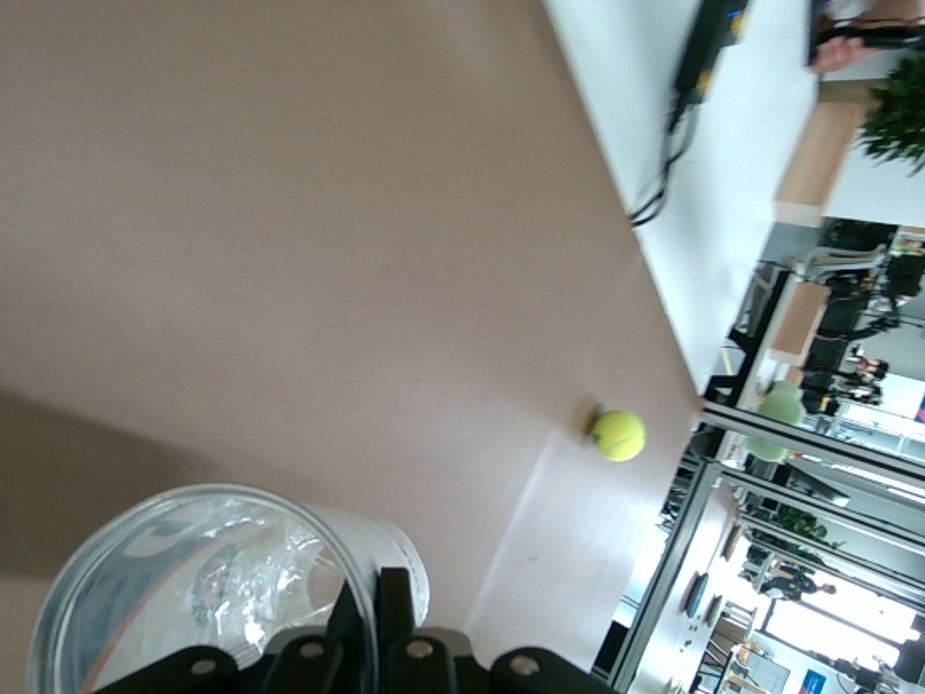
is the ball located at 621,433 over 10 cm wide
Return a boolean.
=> False
